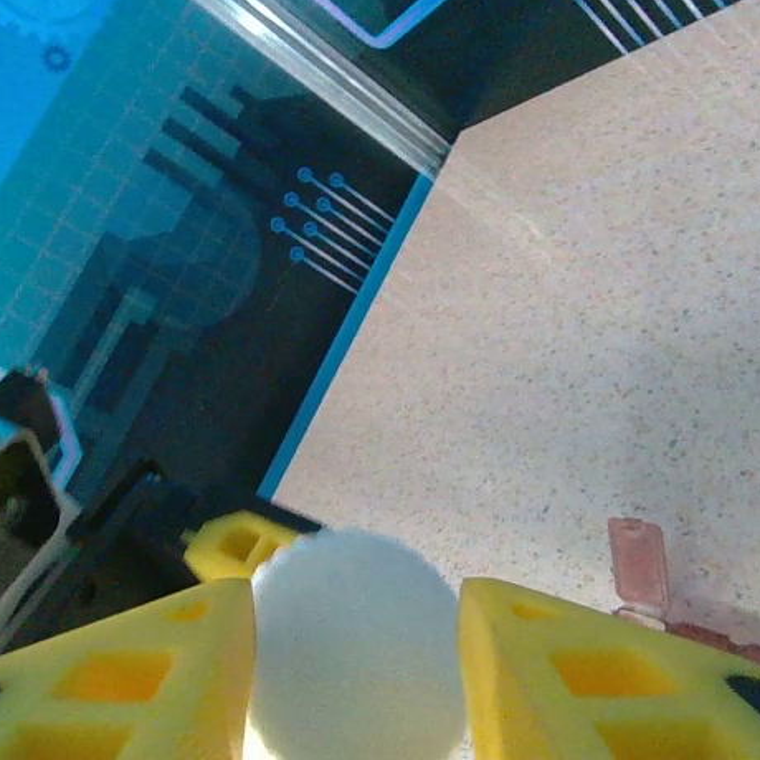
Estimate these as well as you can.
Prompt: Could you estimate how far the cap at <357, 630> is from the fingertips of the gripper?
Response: 0.6 cm

